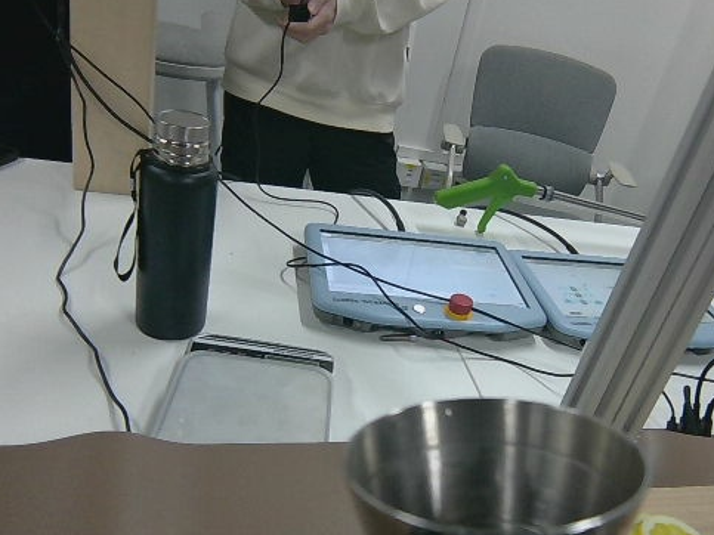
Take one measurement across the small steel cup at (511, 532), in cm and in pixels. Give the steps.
Physical size ≈ 7.7 cm
Opposite edges: (365, 532), (624, 532)
Size in pixels = 624 − 365 = 259 px
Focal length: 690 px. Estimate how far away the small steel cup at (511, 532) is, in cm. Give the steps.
Distance from the camera = focal length × physical size ÷ size in pixels = 690 × 7.7 ÷ 259 = 20.5 cm
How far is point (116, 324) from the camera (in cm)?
71.5
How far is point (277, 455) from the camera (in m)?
0.47
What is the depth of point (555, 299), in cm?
94.1
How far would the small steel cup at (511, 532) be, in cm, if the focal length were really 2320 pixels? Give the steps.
Distance from the camera = focal length × physical size ÷ size in pixels = 2320 × 7.7 ÷ 259 = 69.0 cm
